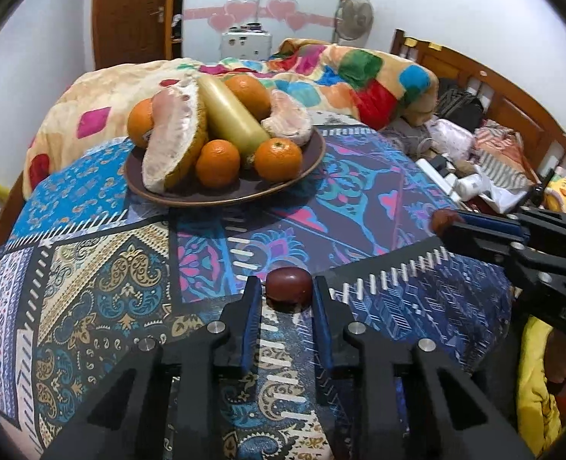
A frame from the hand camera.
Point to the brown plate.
(313, 152)
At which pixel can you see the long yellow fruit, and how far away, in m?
(232, 114), 0.173 m
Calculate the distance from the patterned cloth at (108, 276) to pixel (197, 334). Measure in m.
0.098
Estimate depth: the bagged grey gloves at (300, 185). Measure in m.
Not in this picture.
